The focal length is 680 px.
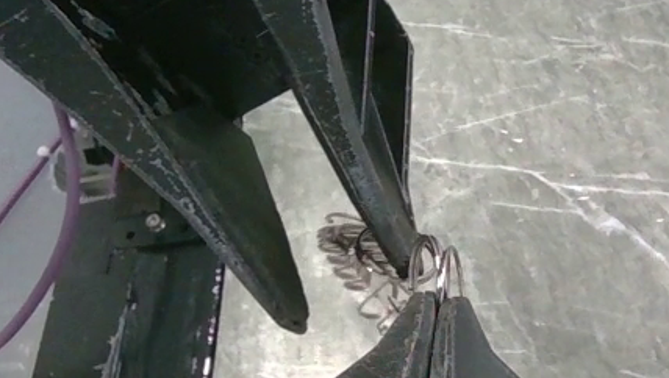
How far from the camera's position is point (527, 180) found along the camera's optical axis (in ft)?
1.492

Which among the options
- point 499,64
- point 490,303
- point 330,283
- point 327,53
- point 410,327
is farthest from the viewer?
point 499,64

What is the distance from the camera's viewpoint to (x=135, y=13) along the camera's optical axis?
19.2 cm

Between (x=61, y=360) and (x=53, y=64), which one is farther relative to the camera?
(x=61, y=360)

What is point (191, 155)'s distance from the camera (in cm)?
18.3

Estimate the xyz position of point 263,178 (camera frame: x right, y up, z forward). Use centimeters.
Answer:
(-2.1, 0.3, 22.0)

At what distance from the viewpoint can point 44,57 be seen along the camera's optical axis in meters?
0.168

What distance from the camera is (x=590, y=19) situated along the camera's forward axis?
0.526 m

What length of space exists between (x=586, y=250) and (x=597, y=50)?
0.587 ft

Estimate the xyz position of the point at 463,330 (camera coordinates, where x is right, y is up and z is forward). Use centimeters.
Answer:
(2.2, -2.5, 11.5)

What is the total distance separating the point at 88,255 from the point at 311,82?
401 millimetres

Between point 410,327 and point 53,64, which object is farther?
point 53,64

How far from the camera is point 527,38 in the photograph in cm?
53.2

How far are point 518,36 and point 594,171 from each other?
0.147 m

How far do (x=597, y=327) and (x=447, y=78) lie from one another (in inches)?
9.21

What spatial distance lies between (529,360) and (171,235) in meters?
0.263

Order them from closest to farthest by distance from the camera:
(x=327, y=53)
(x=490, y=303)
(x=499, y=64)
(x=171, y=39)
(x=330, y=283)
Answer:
(x=327, y=53)
(x=171, y=39)
(x=490, y=303)
(x=330, y=283)
(x=499, y=64)

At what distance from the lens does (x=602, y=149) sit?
0.452 m

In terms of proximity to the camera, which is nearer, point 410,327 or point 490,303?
point 410,327

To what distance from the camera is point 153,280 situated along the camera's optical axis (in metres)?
0.492

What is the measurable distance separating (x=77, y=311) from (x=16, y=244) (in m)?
0.091

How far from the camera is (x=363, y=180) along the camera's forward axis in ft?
0.539

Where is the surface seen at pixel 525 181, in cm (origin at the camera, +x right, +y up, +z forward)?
(13.2, 0.5, 45.5)
